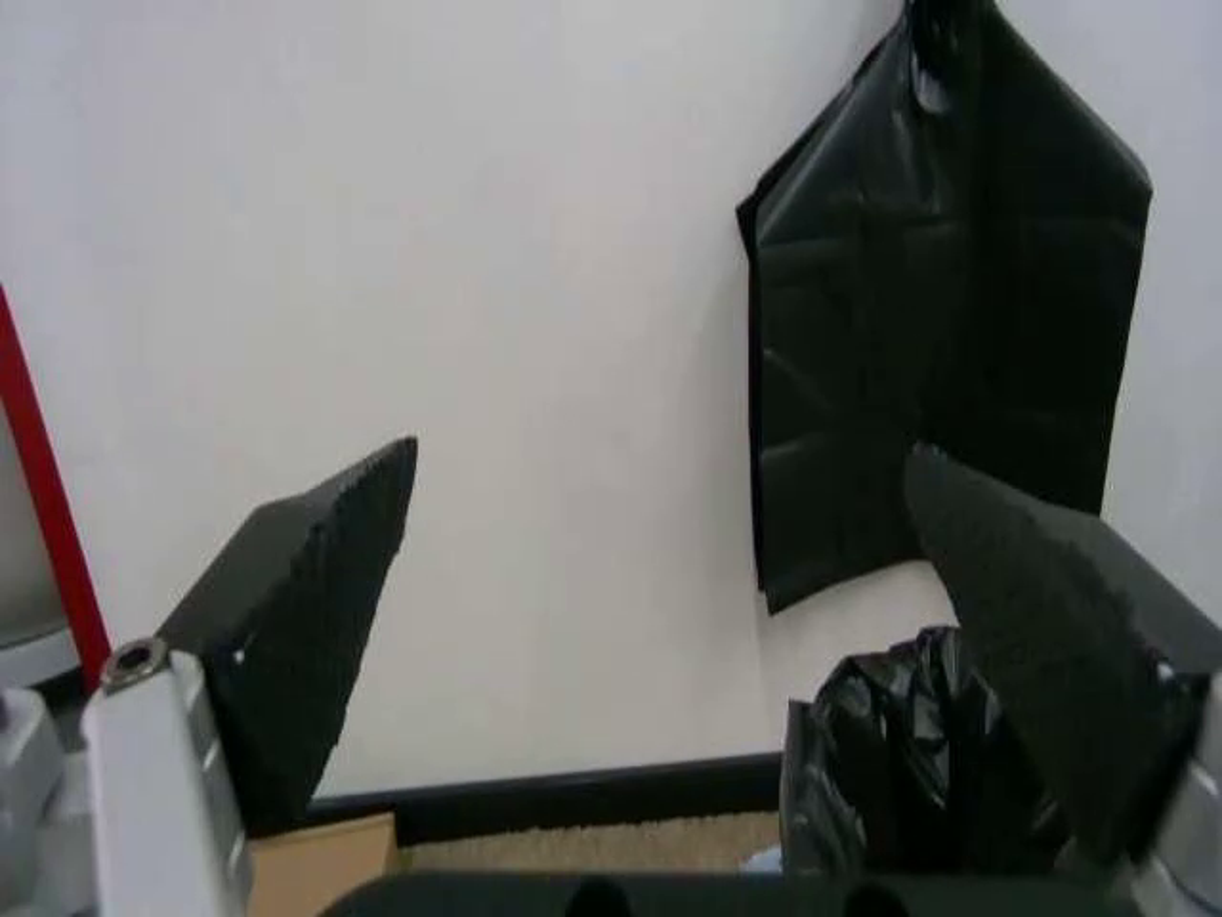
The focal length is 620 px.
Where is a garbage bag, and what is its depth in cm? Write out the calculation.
Location: (944, 239)
Edge pixels: (749, 310), (1134, 293)
Size in pixels = sqrt((1134 - 749)^2 + (310 - 293)^2) = 385 px
Physical size: about 30.2 cm
Distance = focal length * physical size / size in pixels = 620 * 30.2 / 385 = 48.6 cm
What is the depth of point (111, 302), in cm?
51.4
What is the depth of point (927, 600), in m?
0.61
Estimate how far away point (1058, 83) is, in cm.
45.5
